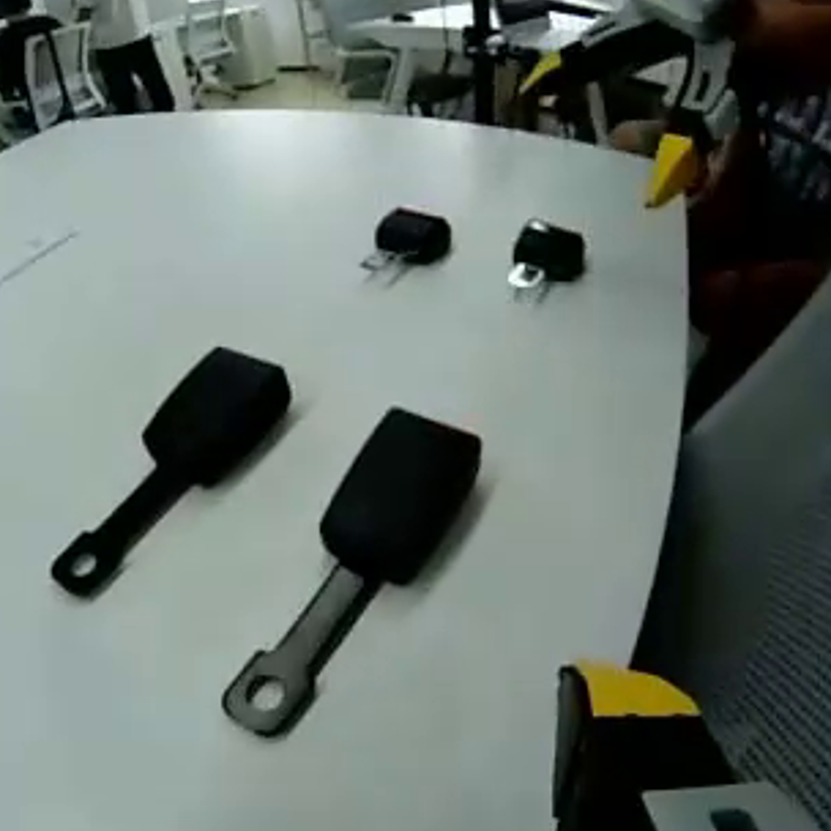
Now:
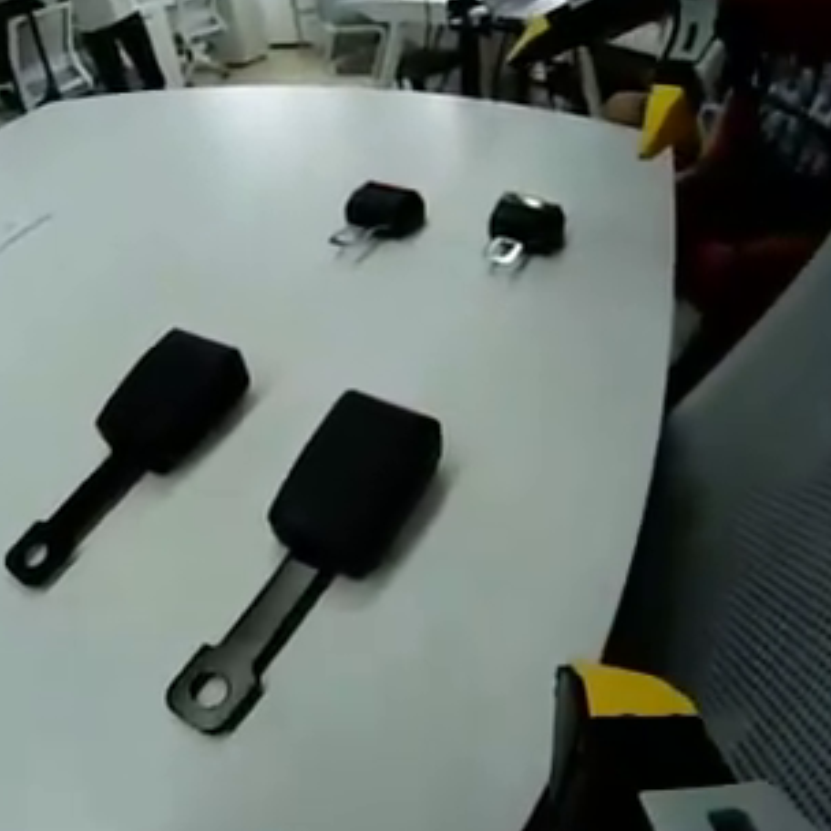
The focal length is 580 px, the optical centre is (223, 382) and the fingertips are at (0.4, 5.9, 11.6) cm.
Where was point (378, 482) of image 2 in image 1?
[425, 494]
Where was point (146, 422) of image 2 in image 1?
[191, 437]
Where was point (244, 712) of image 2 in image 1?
[299, 715]
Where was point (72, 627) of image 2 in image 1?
[120, 635]
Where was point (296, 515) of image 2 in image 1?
[347, 524]
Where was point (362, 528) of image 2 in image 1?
[412, 537]
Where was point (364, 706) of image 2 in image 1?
[413, 709]
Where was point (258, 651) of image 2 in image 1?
[311, 657]
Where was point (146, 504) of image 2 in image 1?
[193, 516]
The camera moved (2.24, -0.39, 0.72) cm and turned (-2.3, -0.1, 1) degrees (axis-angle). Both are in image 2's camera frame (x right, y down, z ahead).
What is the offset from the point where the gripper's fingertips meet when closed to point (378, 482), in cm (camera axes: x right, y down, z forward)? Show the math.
Same point in image 1: (425, 494)
Lens distortion: too large to triangulate
Depth by eye ≈ 21.7 cm
Right of the camera ≈ 6.0 cm
Down from the camera ≈ 3.9 cm
Offset = (right, down, depth) - fingertips = (6.0, 3.9, 21.7) - (0.4, 5.9, 11.6) = (5.6, -2.0, 10.1) cm
Is that point where the fingertips would close? no
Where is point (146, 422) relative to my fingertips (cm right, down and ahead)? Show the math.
Same point in image 1: (191, 437)
Lens distortion: small
Without the rotation = (191, 437) rotated by (2.3, 0.1, -1) degrees = (193, 414)
Shift in x = 193 - 146 = 47 px
Pixels from centre = 193 - 223 = -30 px
Depth = (focal length · move right - pixels from centre · move ahead) / shift = (580 · 2.24 - (-30) · 0.72) / 47 = (1299.2 - (-21.6)) / 47 = 1320.8 / 47 = 28.1 cm
Right of the camera = (x - centre x) · depth / focal length = (146 - 223) · 28.1 / 580 = -3.7 cm
Down from the camera = (y - centre y) · depth / focal length = (422 - 382) · 28.1 / 580 = 1.9 cm
Offset = (right, down, depth) - fingertips = (-3.7, 1.9, 28.1) - (0.4, 5.9, 11.6) = (-4.1, -4.0, 16.5) cm
Is that point where the fingertips would close? no
